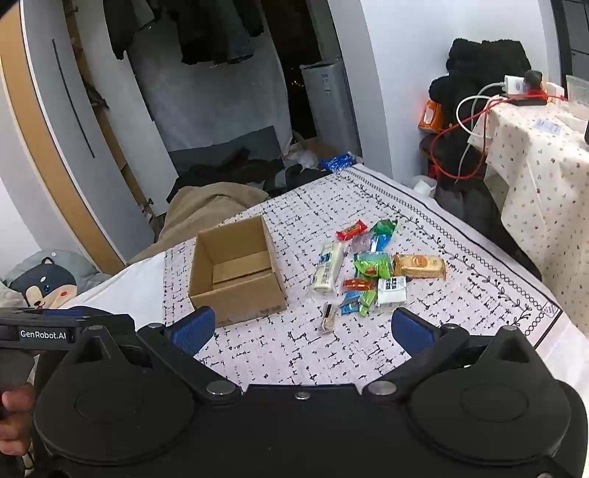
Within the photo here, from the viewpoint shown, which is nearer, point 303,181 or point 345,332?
point 345,332

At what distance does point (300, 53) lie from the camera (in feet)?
6.262

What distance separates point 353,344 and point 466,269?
0.253m

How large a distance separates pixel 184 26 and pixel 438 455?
1.534m

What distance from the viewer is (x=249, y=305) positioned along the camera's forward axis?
0.463 m

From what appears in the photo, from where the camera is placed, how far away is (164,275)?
26.27 inches

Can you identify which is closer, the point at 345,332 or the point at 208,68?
the point at 345,332

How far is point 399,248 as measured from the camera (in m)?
0.540

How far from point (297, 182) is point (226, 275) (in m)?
1.246

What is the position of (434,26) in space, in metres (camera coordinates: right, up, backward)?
(0.582, 0.945, -0.820)

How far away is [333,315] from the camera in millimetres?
450

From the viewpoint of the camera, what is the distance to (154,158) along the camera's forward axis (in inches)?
70.24

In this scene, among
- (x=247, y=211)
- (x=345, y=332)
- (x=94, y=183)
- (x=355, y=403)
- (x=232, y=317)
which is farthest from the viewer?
(x=94, y=183)

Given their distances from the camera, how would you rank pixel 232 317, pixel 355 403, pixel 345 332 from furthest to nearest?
1. pixel 232 317
2. pixel 345 332
3. pixel 355 403

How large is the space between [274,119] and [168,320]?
78.39 inches

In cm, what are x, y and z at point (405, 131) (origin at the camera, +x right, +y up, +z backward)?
(44.6, 47.7, -106.4)

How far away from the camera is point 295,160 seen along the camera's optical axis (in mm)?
1909

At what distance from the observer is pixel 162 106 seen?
1702 millimetres

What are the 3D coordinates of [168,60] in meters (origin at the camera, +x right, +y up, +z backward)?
(-0.997, 1.337, -1.526)

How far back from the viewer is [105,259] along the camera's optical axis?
105.2 cm

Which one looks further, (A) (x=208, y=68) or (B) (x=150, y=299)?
(A) (x=208, y=68)

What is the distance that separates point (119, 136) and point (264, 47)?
1.310m

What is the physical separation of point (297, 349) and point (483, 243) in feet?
1.385
